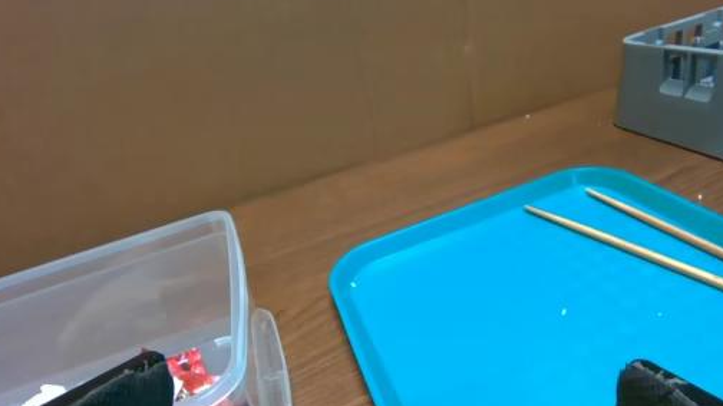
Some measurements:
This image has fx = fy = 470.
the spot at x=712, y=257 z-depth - 13in
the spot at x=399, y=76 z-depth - 24in
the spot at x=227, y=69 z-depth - 22in
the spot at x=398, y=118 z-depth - 24in
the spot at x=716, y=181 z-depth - 16in
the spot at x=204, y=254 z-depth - 14in
